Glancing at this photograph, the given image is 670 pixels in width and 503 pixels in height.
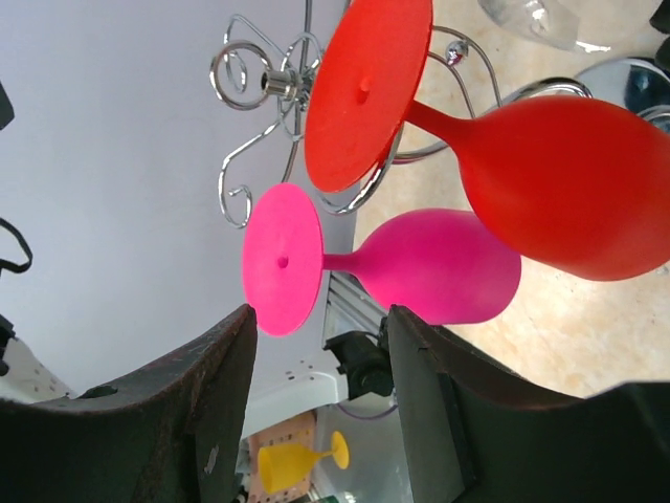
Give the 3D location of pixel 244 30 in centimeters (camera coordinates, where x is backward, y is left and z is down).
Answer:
(-66.6, 14.8, -36.6)

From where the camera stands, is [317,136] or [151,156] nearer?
[317,136]

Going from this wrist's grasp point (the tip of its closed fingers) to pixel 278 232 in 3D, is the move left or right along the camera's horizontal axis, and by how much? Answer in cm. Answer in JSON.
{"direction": "left", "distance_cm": 2.4}

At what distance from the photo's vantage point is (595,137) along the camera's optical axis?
0.544ft

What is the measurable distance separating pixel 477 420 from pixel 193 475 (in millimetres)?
53

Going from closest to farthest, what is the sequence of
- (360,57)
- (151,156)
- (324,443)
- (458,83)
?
1. (360,57)
2. (458,83)
3. (151,156)
4. (324,443)

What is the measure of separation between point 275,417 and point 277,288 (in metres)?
0.371

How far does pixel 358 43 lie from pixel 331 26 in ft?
2.199

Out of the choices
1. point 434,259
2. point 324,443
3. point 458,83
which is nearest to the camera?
point 434,259

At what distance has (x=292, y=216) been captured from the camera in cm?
19.6

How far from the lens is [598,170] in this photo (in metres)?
0.164

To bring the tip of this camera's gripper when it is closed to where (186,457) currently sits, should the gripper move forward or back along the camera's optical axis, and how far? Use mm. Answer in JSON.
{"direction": "back", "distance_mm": 75}

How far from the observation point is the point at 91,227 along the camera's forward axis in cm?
65.4

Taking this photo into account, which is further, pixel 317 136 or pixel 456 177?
pixel 456 177

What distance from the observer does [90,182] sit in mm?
635

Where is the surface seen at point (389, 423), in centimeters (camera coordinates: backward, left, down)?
(-71.2, -9.6, 29.4)

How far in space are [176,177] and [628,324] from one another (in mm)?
651

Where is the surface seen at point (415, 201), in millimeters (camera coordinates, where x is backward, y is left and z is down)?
(-639, -125, -83)

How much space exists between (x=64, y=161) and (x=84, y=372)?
14.36 inches

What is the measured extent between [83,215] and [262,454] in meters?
0.543

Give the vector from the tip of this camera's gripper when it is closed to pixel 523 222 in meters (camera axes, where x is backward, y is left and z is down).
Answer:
(-0.027, -0.085, -0.034)

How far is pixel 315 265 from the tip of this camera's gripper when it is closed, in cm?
3.4

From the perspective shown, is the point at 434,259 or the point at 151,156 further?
the point at 151,156

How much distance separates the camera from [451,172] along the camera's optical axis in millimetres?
568

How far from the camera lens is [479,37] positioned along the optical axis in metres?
0.515

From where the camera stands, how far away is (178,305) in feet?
2.473

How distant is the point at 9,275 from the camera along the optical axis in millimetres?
622
